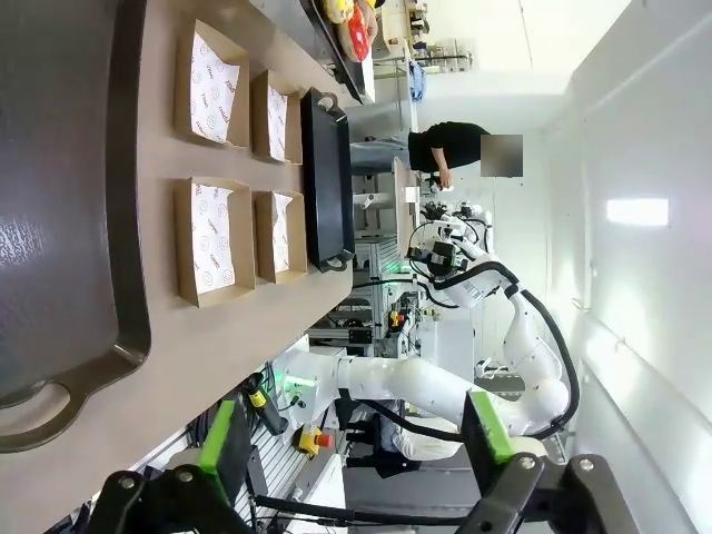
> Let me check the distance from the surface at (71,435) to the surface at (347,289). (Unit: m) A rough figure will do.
0.85
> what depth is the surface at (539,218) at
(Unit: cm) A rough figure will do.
462
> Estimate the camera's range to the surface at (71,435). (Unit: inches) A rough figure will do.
10
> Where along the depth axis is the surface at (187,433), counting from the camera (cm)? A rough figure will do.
62
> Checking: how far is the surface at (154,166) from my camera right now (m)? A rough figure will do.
0.38
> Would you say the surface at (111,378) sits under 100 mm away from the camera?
no
